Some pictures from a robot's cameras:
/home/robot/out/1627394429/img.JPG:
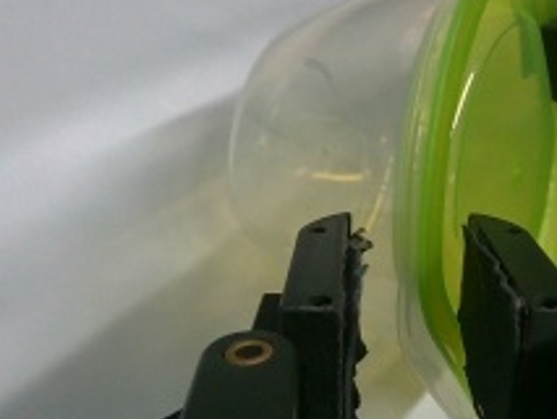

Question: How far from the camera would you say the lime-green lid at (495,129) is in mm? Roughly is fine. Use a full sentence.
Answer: The lime-green lid at (495,129) is at a depth of 146 mm.

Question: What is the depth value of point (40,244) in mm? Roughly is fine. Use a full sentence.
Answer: The depth of point (40,244) is 151 mm.

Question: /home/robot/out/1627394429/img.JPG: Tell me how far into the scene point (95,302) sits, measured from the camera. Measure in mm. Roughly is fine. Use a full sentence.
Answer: Seen from the camera, point (95,302) lies at a depth of 148 mm.

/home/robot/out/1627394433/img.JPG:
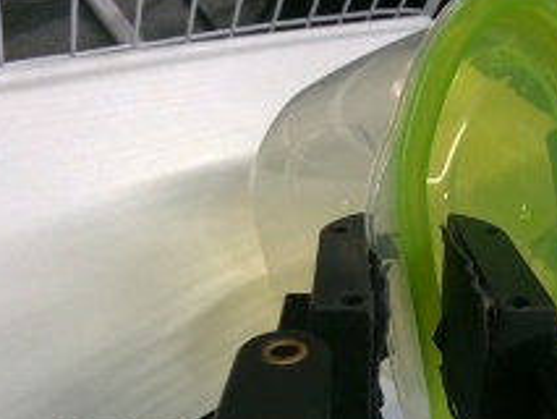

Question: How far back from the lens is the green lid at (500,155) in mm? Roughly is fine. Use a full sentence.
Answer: The green lid at (500,155) lies at roughly 149 mm from the camera.

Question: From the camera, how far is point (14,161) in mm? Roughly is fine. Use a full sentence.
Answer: The picture puts point (14,161) at a depth of 188 mm.

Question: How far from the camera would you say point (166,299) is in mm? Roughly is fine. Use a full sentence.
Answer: The range from the camera to point (166,299) is 179 mm.

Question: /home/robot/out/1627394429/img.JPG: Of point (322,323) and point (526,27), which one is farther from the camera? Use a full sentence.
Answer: Of point (526,27) and point (322,323), the one sitting further away is point (526,27).

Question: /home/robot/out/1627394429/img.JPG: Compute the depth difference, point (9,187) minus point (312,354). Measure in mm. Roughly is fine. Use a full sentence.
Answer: The additional distance from the camera to point (9,187), beyond point (312,354), is 84 mm.

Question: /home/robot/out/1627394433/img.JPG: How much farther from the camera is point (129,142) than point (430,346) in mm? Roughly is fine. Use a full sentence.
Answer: Along the depth axis, point (129,142) lies beyond point (430,346) by 110 mm.

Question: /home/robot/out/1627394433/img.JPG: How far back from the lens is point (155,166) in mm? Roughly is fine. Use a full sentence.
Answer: The picture puts point (155,166) at a depth of 207 mm.

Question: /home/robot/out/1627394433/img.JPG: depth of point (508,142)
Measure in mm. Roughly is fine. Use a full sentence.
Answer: Point (508,142) is at a depth of 148 mm.

